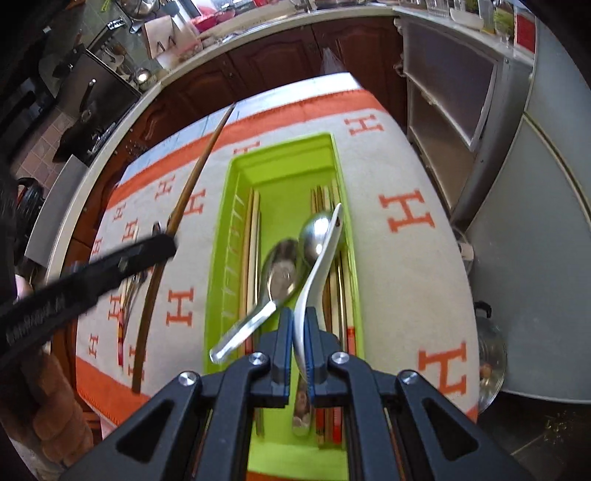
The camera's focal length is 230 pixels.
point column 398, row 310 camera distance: 0.166 m
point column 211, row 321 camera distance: 0.163 m
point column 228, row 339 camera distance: 0.156 m
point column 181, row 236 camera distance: 0.278 m
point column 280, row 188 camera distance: 0.252 m
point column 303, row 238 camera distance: 0.197 m
